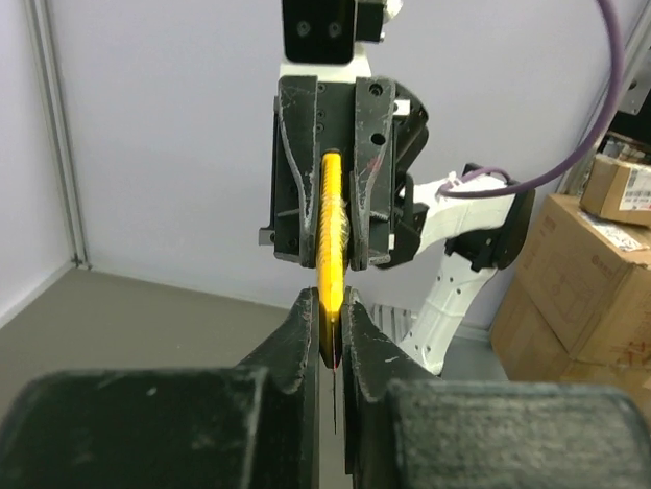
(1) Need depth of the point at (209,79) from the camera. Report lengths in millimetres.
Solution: ~765 millimetres
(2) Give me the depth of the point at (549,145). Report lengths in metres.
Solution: ~0.752 metres
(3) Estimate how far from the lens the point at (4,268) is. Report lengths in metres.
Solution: ~0.794 metres
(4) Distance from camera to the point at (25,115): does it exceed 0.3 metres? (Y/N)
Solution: Y
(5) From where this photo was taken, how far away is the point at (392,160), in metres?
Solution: ~0.230 metres
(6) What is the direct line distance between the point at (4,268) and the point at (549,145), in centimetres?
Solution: ~107.1 centimetres
